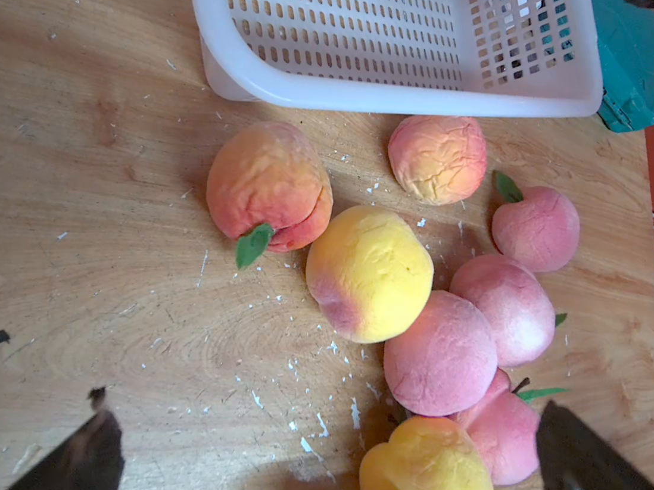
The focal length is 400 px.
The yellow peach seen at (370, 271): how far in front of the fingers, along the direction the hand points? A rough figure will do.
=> 12 cm
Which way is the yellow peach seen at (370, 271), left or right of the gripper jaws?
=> right
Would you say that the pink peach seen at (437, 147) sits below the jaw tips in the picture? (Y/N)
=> N
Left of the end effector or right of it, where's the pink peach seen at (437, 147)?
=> right
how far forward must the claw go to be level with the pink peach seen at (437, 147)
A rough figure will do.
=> 21 cm
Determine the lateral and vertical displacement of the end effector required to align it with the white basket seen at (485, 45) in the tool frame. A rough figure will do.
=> right 17 cm / up 4 cm
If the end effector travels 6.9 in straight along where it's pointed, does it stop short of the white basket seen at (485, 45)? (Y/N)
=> Y
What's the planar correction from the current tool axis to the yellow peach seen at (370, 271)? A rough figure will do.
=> right 3 cm / down 5 cm
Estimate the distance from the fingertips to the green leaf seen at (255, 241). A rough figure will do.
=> 13 cm
